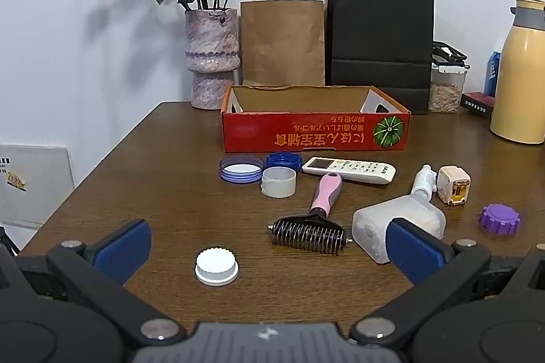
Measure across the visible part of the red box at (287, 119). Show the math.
Real span ~ 32.0 cm
Opposite edges: (222, 119), (409, 119)
Span in pixels = 409 - 222 = 187 px
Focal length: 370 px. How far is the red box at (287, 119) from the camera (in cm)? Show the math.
Depth = focal length * real span / span in pixels = 370 * 32.0 / 187 = 63.3 cm
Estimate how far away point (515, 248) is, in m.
0.342
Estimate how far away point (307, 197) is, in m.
0.472
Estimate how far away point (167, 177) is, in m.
0.526
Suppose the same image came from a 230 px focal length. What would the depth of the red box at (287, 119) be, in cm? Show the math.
Depth = focal length * real span / span in pixels = 230 * 32.0 / 187 = 39.4 cm
